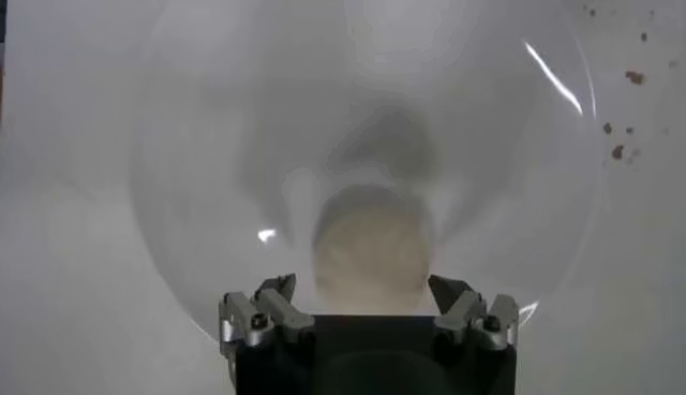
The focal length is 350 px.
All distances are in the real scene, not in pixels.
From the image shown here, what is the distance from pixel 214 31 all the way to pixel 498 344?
0.23 metres

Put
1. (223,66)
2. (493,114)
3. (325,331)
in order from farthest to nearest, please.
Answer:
(493,114) > (223,66) > (325,331)

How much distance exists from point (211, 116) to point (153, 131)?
3.7cm

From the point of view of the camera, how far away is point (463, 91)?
25.0cm

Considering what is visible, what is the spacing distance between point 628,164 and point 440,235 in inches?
6.25

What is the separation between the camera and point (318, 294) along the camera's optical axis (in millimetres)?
269

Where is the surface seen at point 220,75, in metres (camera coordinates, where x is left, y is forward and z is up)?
(0.083, 0.228, 0.080)

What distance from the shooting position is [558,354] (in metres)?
0.28

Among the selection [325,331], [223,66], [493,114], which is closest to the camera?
[325,331]

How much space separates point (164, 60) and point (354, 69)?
12.1cm

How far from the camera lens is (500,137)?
25.6 cm

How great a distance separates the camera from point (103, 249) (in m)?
0.25

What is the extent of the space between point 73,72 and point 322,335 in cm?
24.4

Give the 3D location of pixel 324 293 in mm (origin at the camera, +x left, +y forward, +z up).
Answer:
(17, 269, -72)

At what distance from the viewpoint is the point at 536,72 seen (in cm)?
24.6

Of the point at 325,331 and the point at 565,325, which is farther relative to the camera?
the point at 565,325

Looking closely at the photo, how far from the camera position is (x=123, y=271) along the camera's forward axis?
253 millimetres

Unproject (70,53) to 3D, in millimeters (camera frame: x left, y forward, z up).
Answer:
(188, 236, 99)

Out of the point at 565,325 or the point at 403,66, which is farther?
the point at 565,325

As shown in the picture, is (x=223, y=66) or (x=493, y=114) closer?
(x=223, y=66)

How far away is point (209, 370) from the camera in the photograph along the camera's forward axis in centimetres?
26.4

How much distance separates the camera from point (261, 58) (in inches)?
9.11

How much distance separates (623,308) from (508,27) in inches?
9.37
